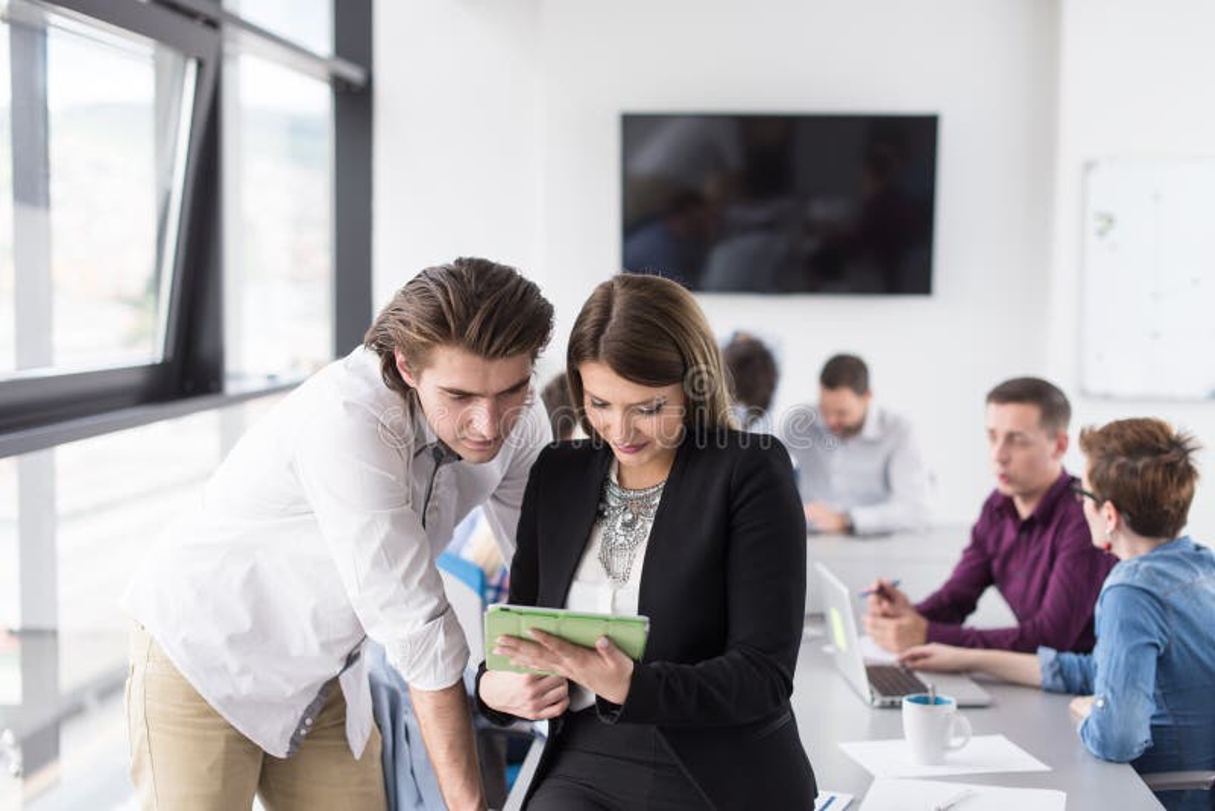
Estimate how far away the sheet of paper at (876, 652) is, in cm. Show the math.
Edges: (858, 639), (897, 663)
Physical size ≈ 9.7 cm
Size in the image = √((897 - 858)² + (663 - 639)²) = 46 px
Focal length ≈ 1210 px
Distance = focal length · physical size / size in the image = 1210 · 9.7 / 46 = 255.2 cm
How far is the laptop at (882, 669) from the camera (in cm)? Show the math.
Edges: (809, 564), (990, 705)
Physical size ≈ 43.8 cm
Size in the image = √((990 - 809)² + (705 - 564)²) = 229 px
Distance = focal length · physical size / size in the image = 1210 · 43.8 / 229 = 231.4 cm
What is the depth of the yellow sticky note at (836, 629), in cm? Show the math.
Edges: (833, 606), (842, 651)
Physical size ≈ 9.1 cm
Size in the image = √((842 - 833)² + (651 - 606)²) = 46 px
Distance = focal length · physical size / size in the image = 1210 · 9.1 / 46 = 239.4 cm
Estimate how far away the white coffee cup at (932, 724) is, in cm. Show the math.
Edges: (934, 693), (934, 765)
Physical size ≈ 11.4 cm
Size in the image = 765 - 693 = 72 px
Distance = focal length · physical size / size in the image = 1210 · 11.4 / 72 = 191.6 cm
